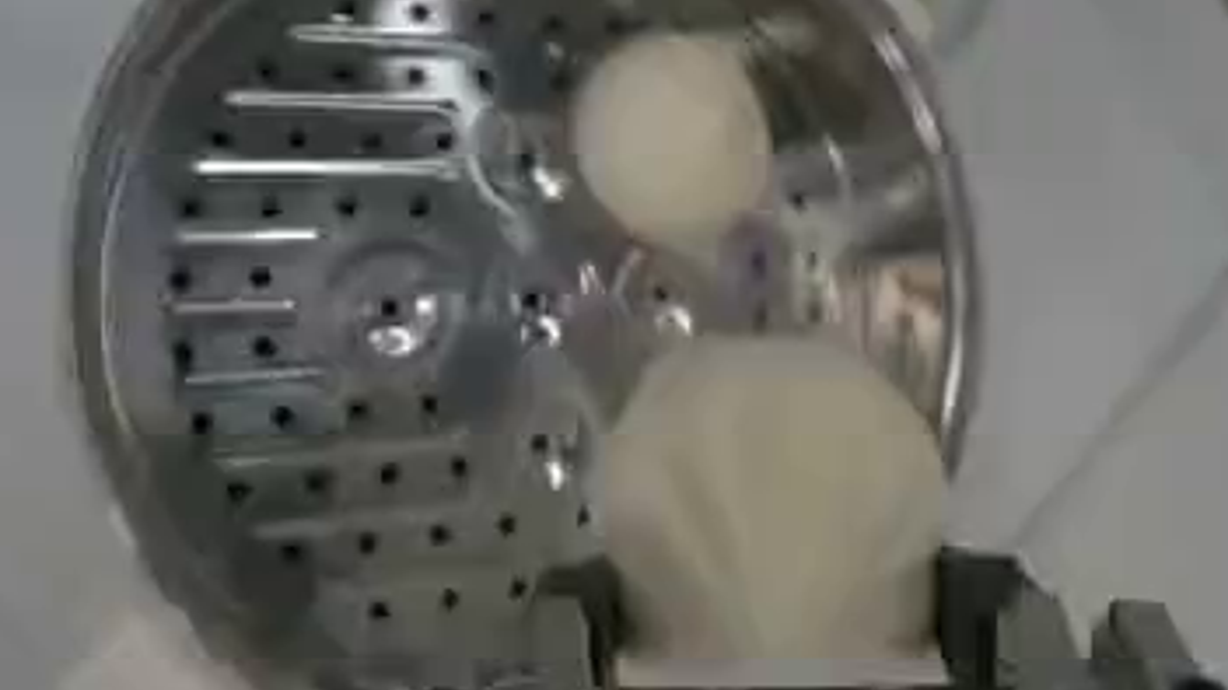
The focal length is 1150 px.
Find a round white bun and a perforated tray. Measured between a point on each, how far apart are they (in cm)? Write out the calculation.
Round white bun: at (669, 134), depth ≈ 36.5 cm
Perforated tray: at (348, 316), depth ≈ 39.3 cm
Offset across the image ≈ 12.6 cm
Depth offset = 39.3 - 36.5 = 2.8 cm
Straight-line distance = sqrt(offset across the image^2 + depth offset^2) = sqrt(12.6^2 + 2.8^2) = 12.9 cm
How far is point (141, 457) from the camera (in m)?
0.360
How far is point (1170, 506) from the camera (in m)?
0.635
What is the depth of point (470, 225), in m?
0.411
